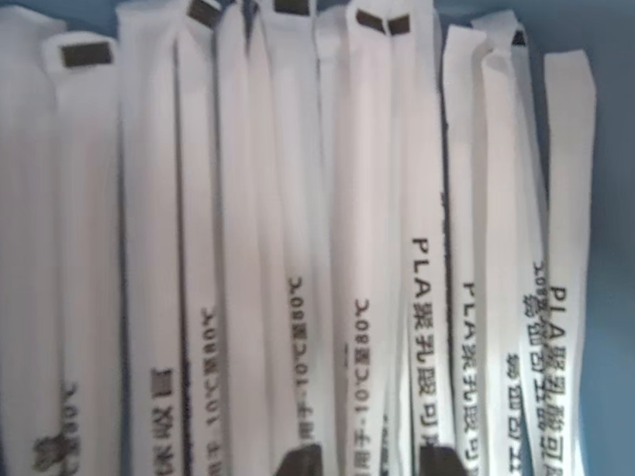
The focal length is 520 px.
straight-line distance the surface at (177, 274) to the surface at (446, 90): 8 cm
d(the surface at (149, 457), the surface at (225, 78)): 8 cm
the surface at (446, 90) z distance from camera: 14 cm
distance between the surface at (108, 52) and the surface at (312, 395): 9 cm
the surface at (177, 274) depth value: 13 cm
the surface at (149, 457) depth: 12 cm
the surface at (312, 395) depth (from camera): 13 cm
